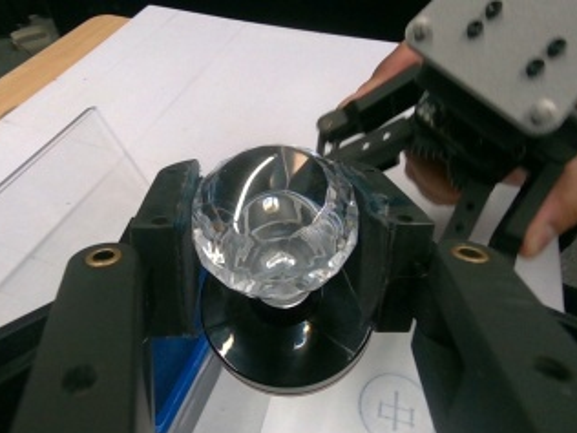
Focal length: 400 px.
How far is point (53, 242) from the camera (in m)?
0.294
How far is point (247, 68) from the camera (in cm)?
44.0
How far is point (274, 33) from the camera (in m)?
0.489
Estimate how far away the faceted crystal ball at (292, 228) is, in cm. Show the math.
Actual size ~ 3.9 cm
Opposite edges: (198, 188), (349, 253)
Apparent size = sqrt((349 - 198)**2 + (253 - 188)**2) = 164 px
Depth = focal length * actual size / apparent size = 400 * 3.9 / 164 = 9.5 cm
